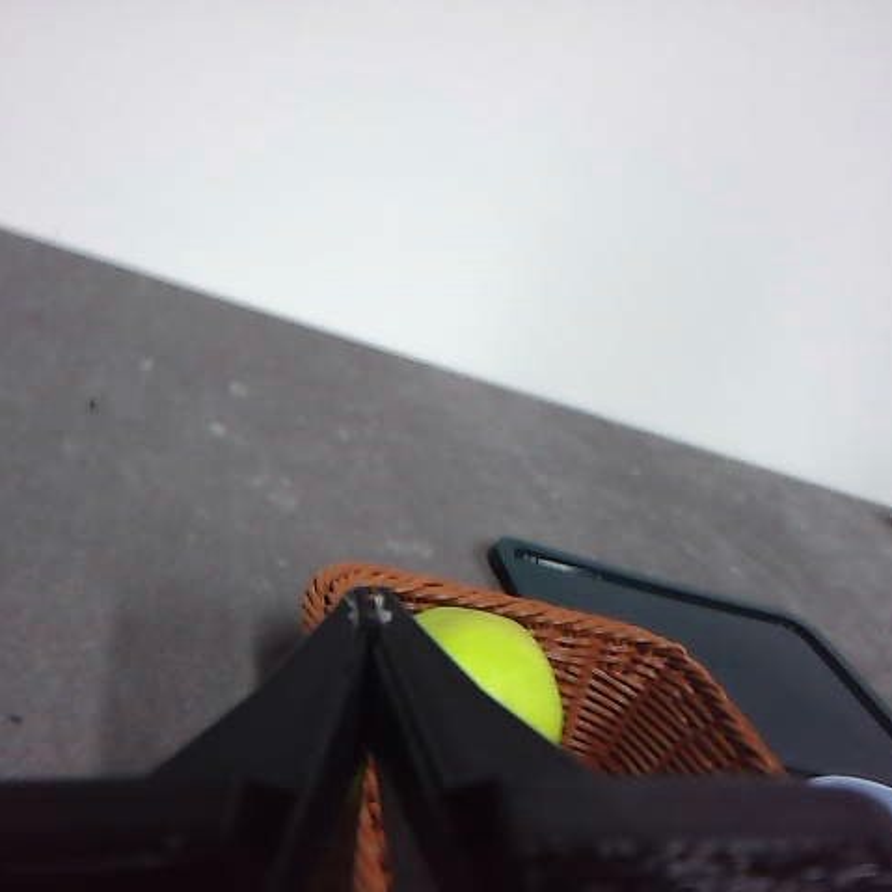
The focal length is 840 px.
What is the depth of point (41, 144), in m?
0.69
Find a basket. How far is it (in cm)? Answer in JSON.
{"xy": [634, 697], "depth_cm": 38.4}
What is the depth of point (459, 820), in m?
0.07
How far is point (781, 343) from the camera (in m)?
0.92
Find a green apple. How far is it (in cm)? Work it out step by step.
Pixel: (501, 671)
Edges: (450, 607), (564, 720)
Size in pixels = √((564 - 450)² + (720 - 607)²) = 161 px
Actual size ≈ 5.6 cm
Distance = focal length × actual size / size in pixels = 840 × 5.6 / 161 = 29.2 cm
